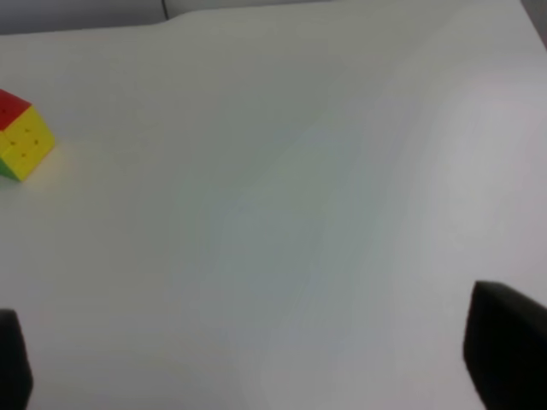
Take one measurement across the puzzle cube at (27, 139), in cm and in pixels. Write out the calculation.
Actual size ≈ 6.4 cm
Endpoints: (27, 102), (27, 176)
Size in the image = 176 - 102 = 74 px
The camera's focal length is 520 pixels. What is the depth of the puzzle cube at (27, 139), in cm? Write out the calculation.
Distance = focal length * actual size / size in the image = 520 * 6.4 / 74 = 45.0 cm
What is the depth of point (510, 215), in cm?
44.1
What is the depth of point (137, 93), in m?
0.530
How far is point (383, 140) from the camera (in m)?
0.491
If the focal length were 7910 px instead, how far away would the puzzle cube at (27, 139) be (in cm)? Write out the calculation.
Distance = focal length * actual size / size in the image = 7910 * 6.4 / 74 = 684.1 cm
